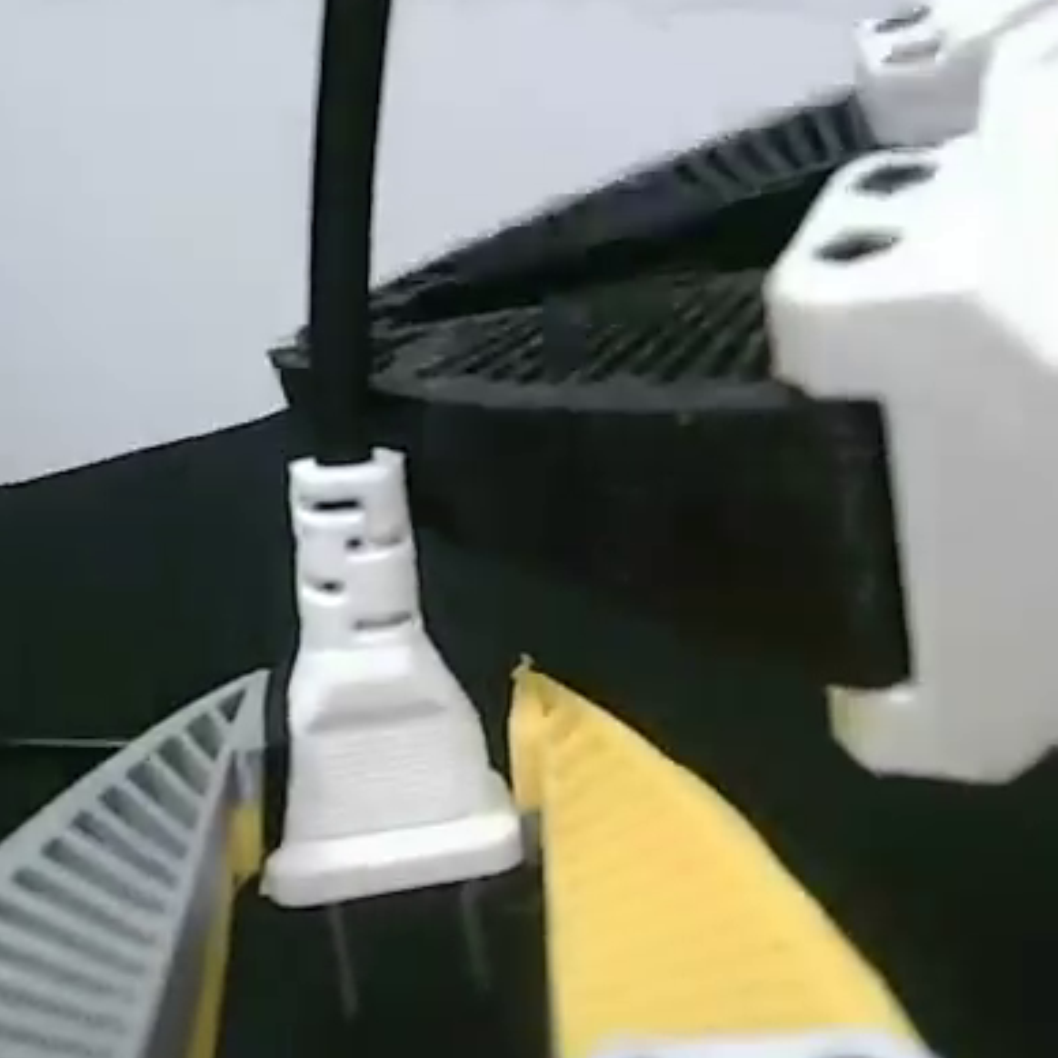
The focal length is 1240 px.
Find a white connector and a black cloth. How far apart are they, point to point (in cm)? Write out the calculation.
White connector: pixel (396, 800), depth ≈ 11.6 cm
Black cloth: pixel (129, 560), depth ≈ 48.1 cm
Offset across the image ≈ 9.9 cm
Depth offset = 48.1 - 11.6 = 36.5 cm
Total distance = √(offset across the image² + depth offset²) = √(9.9² + 36.5²) = 37.8 cm
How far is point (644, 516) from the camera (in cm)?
10.0
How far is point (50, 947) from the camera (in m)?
0.087
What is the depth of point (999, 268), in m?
0.077
